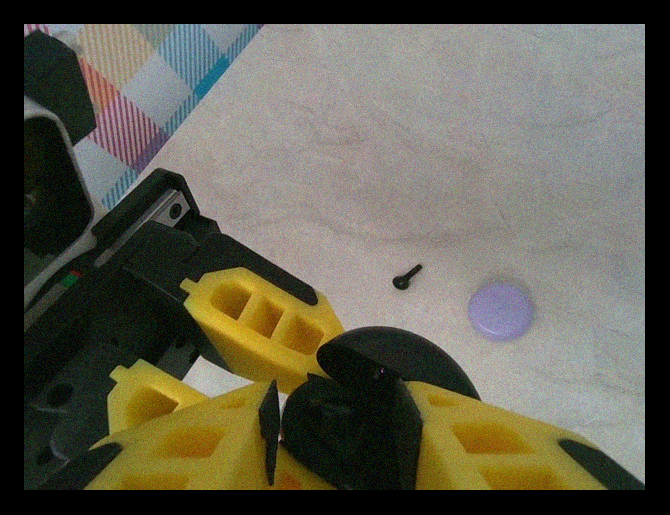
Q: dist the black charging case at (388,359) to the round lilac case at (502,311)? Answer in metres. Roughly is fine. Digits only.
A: 0.25
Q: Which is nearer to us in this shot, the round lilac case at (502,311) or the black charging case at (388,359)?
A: black charging case
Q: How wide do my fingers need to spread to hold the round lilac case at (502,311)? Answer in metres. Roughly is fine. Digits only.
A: 0.05
